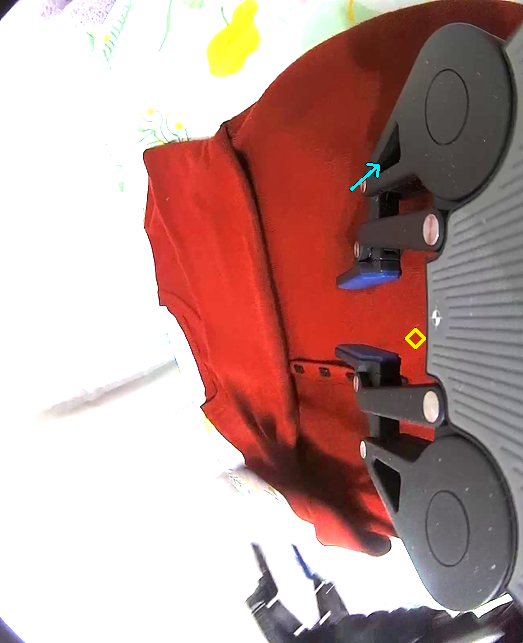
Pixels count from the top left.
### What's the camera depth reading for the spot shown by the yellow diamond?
170 mm.

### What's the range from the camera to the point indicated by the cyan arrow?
77 mm.

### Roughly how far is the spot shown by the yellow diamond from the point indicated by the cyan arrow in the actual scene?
123 mm.

